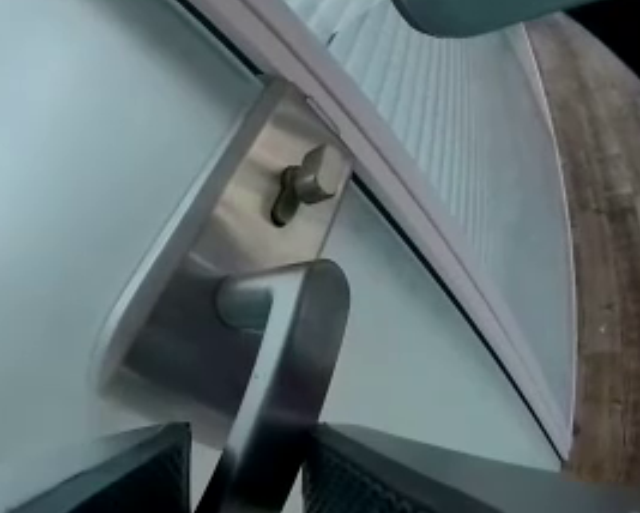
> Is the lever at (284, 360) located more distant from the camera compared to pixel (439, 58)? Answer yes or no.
No
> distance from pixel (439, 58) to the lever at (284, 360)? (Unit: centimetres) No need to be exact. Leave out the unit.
53
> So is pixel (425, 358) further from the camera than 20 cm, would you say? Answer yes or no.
Yes
